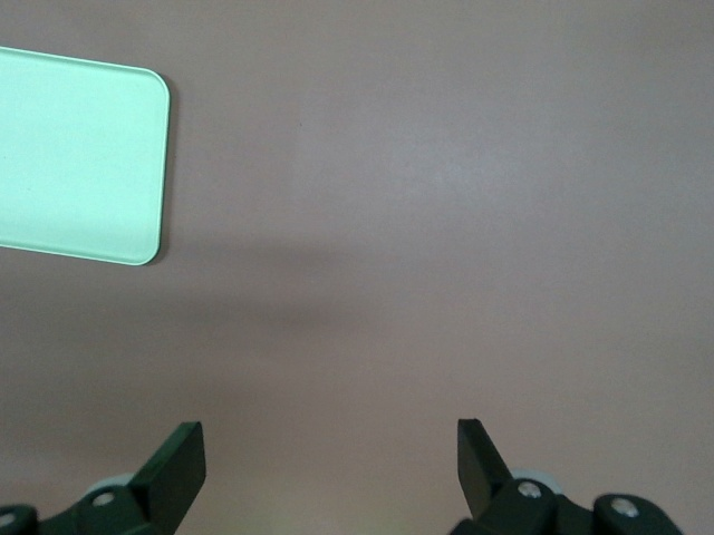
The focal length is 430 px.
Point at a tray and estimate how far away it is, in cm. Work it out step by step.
Location: (83, 123)
Edge pixels: (71, 255), (86, 60)
Span in the image = sqrt((86 - 71)^2 + (255 - 60)^2) = 196 px
Physical span ≈ 26.7 cm
Depth = focal length * physical span / span in the image = 430 * 26.7 / 196 = 58.6 cm
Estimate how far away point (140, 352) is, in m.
0.634
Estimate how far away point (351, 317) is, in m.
0.619
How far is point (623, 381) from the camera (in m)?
0.625
